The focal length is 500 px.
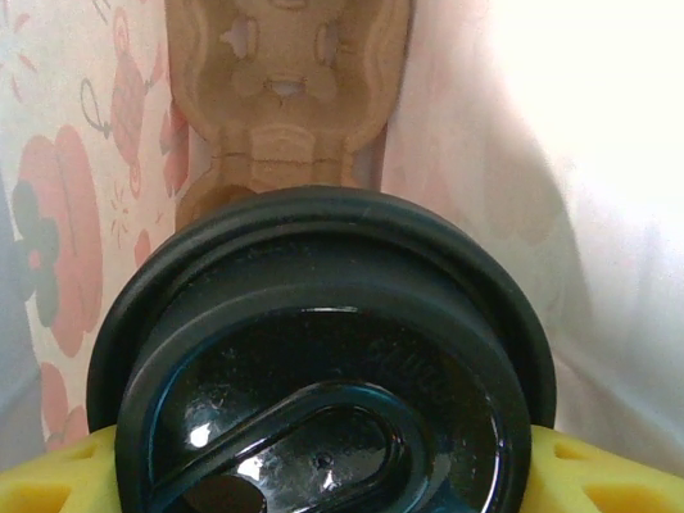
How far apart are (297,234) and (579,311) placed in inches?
2.55

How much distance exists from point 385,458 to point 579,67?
0.090 meters

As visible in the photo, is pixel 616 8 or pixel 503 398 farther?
pixel 616 8

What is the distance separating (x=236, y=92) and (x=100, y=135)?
4.50 inches

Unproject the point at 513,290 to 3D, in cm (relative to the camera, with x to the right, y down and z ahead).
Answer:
(2.9, 0.6, 8.6)

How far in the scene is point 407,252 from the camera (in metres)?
0.083

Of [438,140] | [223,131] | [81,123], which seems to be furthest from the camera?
[223,131]

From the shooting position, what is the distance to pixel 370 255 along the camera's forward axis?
0.078m

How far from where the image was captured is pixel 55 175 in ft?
0.389

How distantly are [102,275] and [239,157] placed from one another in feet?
0.388

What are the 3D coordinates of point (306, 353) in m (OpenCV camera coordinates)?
(-0.005, 0.014, 0.074)

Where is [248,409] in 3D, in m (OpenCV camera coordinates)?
(-0.014, 0.024, 0.076)

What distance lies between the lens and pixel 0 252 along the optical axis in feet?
0.311

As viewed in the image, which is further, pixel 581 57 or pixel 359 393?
pixel 581 57

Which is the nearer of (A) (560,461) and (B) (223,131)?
(A) (560,461)

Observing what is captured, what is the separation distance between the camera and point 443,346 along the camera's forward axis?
7.3 centimetres

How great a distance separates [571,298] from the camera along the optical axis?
0.110 metres

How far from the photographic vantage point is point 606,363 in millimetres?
99

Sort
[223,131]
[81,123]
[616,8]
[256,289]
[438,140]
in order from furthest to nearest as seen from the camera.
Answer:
[223,131] → [438,140] → [81,123] → [616,8] → [256,289]

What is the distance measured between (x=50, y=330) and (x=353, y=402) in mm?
83

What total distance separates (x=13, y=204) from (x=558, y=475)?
11.1 centimetres

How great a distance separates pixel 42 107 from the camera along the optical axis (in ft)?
0.364

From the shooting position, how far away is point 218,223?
0.079 metres
